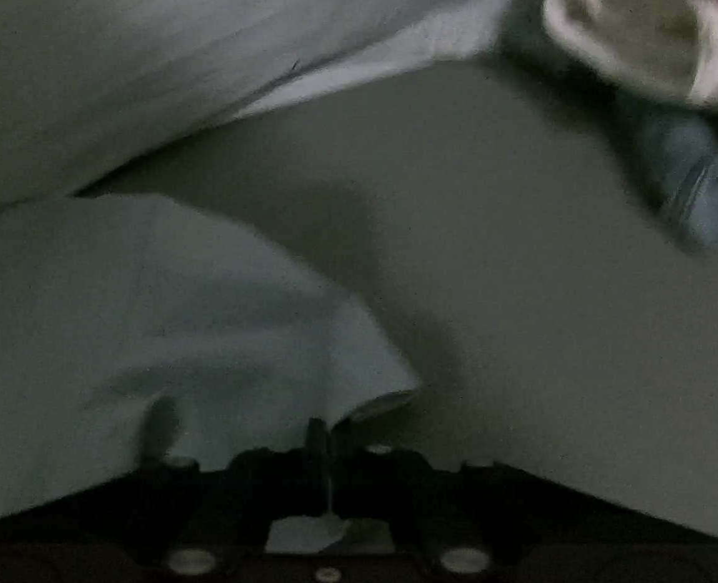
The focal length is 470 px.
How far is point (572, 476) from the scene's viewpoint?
0.144 m

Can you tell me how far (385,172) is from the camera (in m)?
0.288

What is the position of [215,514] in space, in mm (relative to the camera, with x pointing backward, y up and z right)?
(-67, -36, -23)

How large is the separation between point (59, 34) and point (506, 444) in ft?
1.203

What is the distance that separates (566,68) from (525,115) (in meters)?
0.056

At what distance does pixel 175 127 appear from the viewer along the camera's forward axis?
0.365 meters

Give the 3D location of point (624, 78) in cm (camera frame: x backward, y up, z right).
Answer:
(-21.4, 12.3, 15.2)

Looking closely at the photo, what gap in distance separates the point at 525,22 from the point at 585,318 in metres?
0.311

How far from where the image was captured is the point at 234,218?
0.913 feet

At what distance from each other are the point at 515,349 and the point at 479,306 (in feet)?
0.089

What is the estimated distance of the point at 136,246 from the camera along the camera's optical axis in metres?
0.251

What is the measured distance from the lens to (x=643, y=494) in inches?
5.22

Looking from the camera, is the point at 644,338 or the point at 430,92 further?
the point at 430,92

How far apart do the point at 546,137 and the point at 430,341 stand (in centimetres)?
19.1

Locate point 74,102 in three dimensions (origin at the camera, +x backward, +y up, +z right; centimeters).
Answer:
(-29.3, 15.3, -22.0)

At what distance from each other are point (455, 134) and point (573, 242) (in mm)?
127

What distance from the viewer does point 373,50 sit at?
38.6 centimetres

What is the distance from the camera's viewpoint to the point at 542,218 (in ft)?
0.785

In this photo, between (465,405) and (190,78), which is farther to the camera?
(190,78)

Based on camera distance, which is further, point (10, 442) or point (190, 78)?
point (190, 78)

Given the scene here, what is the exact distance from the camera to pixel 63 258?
0.887ft

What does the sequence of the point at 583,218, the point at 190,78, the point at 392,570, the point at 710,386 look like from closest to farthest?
1. the point at 392,570
2. the point at 710,386
3. the point at 583,218
4. the point at 190,78

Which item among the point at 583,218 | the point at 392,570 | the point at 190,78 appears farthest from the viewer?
the point at 190,78
